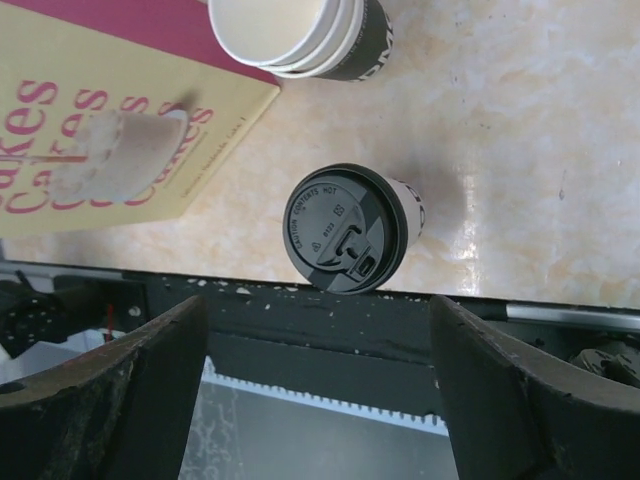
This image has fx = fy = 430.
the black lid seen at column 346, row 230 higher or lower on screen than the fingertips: higher
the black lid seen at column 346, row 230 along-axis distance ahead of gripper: 10.8 cm
